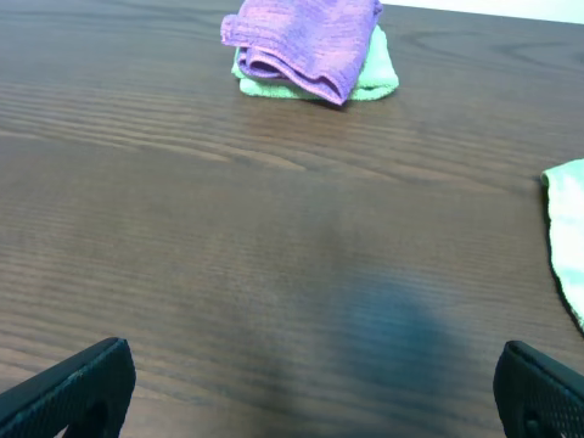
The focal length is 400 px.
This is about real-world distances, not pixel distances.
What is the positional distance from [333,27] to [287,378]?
316 mm

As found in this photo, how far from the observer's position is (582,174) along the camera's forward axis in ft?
0.969

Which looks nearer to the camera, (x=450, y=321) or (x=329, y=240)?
(x=450, y=321)

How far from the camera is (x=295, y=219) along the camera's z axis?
11.01 inches

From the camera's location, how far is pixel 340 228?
275mm

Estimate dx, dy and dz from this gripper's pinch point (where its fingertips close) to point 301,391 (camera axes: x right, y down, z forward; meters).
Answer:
(0.001, 0.055, 0.109)

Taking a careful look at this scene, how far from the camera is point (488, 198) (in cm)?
29.4

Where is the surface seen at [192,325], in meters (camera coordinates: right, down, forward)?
(-0.056, 0.061, 0.228)

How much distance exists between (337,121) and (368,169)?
6.6cm

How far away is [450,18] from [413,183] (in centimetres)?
32.5

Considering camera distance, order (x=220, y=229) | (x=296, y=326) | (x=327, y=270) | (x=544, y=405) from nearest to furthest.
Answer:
1. (x=544, y=405)
2. (x=296, y=326)
3. (x=327, y=270)
4. (x=220, y=229)

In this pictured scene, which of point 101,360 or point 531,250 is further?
point 531,250

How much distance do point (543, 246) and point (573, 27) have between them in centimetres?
40.5

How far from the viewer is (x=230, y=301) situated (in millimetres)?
238

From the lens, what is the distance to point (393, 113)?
36.4cm

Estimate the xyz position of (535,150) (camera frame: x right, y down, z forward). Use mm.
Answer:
(213, -60, 332)

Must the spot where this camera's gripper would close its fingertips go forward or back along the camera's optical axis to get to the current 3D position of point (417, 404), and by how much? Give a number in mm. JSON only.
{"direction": "forward", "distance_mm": 104}

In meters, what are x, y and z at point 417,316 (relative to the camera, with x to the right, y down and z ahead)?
(0.075, 0.058, 0.231)

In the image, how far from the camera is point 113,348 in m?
0.090

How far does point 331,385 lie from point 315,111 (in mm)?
244

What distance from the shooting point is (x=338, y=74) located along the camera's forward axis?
0.337 meters

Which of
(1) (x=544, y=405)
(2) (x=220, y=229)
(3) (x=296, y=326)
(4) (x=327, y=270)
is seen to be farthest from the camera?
(2) (x=220, y=229)

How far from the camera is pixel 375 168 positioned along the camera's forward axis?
0.315 metres

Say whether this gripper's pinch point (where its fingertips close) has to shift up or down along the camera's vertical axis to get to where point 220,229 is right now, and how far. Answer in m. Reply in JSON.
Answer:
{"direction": "up", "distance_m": 0.027}

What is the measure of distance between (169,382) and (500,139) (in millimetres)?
323

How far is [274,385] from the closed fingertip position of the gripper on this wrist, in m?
0.124
